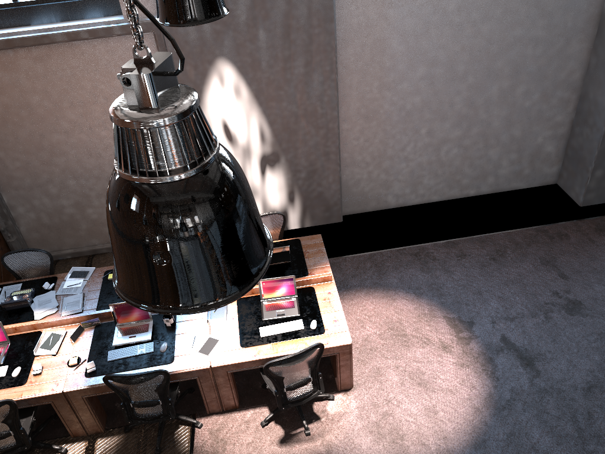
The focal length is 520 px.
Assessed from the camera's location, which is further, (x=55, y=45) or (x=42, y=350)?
(x=55, y=45)

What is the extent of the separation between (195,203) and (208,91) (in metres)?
5.25

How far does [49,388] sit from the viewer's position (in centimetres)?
489

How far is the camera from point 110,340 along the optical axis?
530cm

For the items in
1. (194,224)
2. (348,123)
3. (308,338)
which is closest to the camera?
(194,224)

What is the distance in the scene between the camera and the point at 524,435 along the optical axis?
4.95 meters

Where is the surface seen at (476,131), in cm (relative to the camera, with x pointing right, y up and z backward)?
(246, 135, -741)

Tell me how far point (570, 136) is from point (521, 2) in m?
2.27

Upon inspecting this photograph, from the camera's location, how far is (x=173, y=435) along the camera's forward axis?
5233 millimetres

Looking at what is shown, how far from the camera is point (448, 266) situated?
686 cm

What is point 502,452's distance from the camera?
4.84m

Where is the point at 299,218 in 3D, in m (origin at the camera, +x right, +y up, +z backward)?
(-0.04, 0.12, -7.45)

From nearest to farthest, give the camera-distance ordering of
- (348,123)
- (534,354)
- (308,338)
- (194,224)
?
(194,224)
(308,338)
(534,354)
(348,123)

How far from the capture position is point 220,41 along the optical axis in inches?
229

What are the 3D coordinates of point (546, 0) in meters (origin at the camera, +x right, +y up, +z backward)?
(2.99, 2.78, -6.44)

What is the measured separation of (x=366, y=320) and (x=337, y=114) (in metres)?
2.55

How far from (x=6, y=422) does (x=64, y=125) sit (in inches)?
139

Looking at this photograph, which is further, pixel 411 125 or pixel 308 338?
pixel 411 125

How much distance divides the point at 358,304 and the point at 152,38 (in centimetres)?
396

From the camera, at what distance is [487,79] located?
695 centimetres

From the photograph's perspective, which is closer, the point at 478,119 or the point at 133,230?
the point at 133,230

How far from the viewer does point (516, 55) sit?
22.4ft

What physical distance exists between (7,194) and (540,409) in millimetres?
6854
